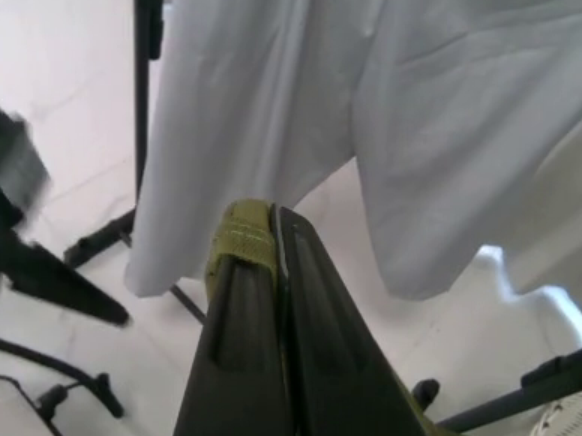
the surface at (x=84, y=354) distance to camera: 90.5 cm
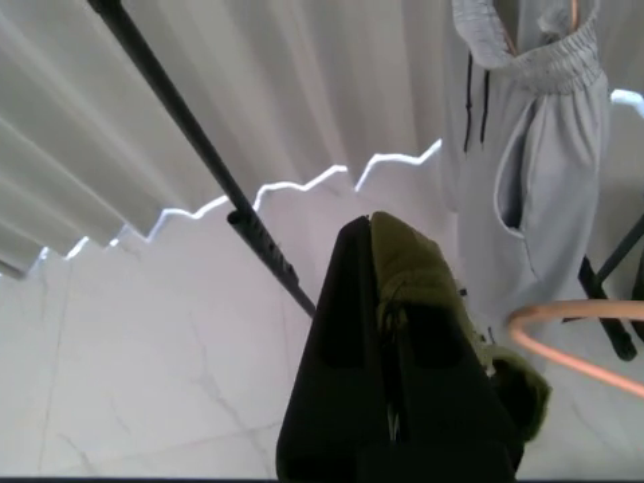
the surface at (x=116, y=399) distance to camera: 136.3 cm
